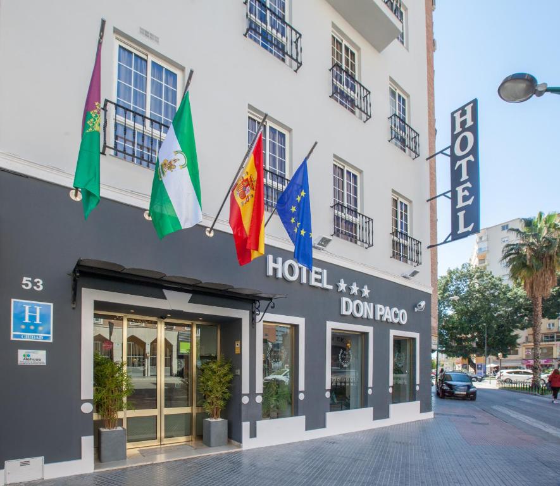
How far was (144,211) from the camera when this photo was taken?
8.60 m

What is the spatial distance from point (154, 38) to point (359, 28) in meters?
7.88

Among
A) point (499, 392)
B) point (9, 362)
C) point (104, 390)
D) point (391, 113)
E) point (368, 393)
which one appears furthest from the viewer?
point (499, 392)

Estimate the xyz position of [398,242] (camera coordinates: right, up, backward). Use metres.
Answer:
(3.82, 0.01, -16.06)

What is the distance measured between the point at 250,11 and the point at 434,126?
12644 mm

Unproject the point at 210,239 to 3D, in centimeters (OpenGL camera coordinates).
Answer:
(-134, 7, -966)

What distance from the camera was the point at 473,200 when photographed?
15.3 meters

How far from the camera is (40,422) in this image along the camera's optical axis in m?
6.96

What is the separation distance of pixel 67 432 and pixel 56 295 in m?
1.98

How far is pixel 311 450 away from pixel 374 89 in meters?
10.6

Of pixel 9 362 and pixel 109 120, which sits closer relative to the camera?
pixel 9 362

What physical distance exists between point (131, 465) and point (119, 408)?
36.3 inches

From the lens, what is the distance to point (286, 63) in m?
12.1

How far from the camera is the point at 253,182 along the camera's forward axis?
8531mm

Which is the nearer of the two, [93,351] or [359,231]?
[93,351]

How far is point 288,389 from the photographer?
11398 mm

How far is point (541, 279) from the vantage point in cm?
3103

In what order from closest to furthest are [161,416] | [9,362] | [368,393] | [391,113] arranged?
[9,362] → [161,416] → [368,393] → [391,113]

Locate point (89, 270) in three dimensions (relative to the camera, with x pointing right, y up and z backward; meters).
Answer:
(-2.80, -0.40, -7.36)

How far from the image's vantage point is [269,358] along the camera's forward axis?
1098 cm

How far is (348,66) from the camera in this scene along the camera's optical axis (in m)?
14.7

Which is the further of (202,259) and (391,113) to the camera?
(391,113)

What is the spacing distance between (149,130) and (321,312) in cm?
604
